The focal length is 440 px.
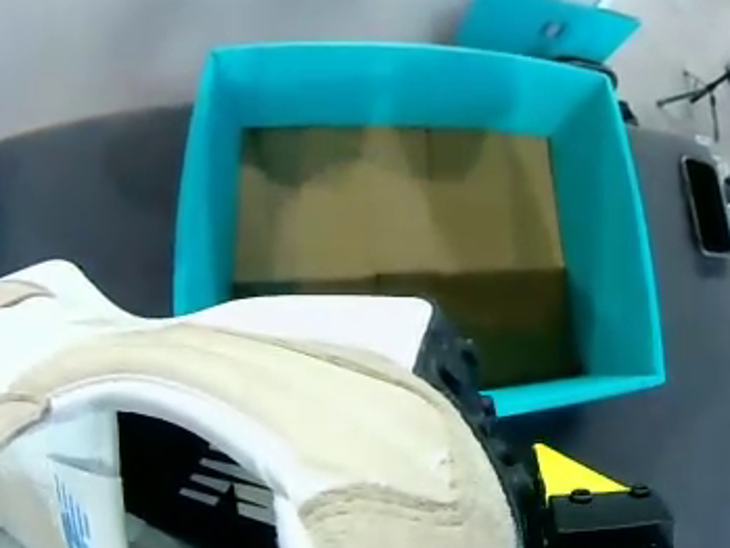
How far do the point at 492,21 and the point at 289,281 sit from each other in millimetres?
803

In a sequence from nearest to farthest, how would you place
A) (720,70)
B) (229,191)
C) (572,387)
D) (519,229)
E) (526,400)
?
(526,400), (572,387), (229,191), (519,229), (720,70)

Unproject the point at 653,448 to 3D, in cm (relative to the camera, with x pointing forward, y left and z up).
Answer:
(41.4, -33.4, -21.6)

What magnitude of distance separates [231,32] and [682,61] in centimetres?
209.3

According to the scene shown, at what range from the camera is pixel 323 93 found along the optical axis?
0.403 metres

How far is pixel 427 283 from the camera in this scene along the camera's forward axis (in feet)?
1.430

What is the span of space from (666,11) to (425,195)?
7.454ft

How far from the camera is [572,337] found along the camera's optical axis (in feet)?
1.414

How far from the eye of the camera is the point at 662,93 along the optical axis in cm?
147.8

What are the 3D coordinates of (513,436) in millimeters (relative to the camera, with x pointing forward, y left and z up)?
(414, -147, -169)

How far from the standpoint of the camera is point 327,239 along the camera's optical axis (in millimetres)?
440

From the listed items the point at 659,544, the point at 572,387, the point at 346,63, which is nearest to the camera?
the point at 659,544

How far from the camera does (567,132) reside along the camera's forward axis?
432 mm

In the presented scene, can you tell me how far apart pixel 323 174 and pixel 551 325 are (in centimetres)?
28.9

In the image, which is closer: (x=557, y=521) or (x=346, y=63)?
(x=557, y=521)

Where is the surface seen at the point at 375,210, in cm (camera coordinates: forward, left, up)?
(44.8, -1.0, 6.5)

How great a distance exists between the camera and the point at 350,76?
0.378m

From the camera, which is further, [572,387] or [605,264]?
[605,264]

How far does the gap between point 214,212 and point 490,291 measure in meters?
0.281

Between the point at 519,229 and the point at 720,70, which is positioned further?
the point at 720,70

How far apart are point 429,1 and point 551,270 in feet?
2.271

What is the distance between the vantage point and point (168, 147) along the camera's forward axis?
45.7 cm

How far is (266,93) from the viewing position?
0.396 m
